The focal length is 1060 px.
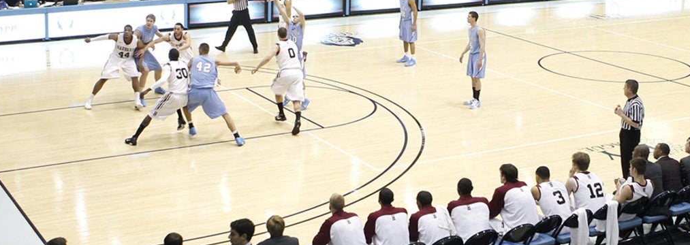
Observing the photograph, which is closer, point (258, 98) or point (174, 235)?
point (174, 235)

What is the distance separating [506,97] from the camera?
19246mm

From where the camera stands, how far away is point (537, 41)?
81.2 feet

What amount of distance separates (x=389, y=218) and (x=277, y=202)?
3.72 m

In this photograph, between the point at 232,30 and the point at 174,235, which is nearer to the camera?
the point at 174,235

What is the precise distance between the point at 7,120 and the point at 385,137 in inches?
243

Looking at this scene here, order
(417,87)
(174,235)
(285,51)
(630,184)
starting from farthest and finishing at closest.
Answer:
(417,87) → (285,51) → (630,184) → (174,235)

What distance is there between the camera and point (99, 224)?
1295 centimetres

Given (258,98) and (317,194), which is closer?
(317,194)

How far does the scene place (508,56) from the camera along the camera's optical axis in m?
23.1

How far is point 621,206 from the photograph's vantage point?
1134 cm

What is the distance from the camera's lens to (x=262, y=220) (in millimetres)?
13100

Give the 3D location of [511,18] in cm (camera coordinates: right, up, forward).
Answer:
(448, 281, 2827)

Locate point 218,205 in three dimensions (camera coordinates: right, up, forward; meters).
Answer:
(-1.58, -1.04, 13.63)

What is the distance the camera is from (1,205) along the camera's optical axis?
44.9 ft

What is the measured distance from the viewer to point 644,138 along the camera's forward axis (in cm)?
1635

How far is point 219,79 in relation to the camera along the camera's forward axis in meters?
20.8

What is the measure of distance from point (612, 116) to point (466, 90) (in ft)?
10.1

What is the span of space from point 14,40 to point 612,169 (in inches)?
575

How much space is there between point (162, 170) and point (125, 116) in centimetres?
327

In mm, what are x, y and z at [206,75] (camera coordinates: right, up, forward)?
(-2020, 695, 15795)

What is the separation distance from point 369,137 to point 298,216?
12.4 ft

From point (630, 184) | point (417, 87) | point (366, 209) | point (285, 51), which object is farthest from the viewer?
point (417, 87)
